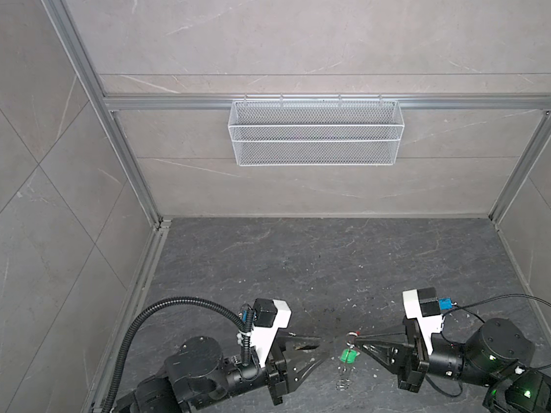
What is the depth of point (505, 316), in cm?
98.9
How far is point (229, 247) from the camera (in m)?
1.147
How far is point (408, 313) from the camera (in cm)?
49.5
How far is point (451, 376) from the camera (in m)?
0.533
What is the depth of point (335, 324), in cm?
98.3
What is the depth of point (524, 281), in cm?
112.7
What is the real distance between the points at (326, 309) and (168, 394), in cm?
56.8
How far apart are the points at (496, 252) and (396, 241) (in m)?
0.317
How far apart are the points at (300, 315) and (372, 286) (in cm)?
23.5
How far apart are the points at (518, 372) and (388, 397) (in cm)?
46.2
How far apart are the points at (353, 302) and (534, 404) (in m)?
0.568
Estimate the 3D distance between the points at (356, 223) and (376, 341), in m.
0.720
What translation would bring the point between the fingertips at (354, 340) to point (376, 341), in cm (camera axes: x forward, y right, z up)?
-1.7, 3.1, 0.2
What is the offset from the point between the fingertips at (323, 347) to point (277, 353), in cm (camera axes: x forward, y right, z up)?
-5.6, -6.8, 0.6
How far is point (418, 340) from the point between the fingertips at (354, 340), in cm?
9.5
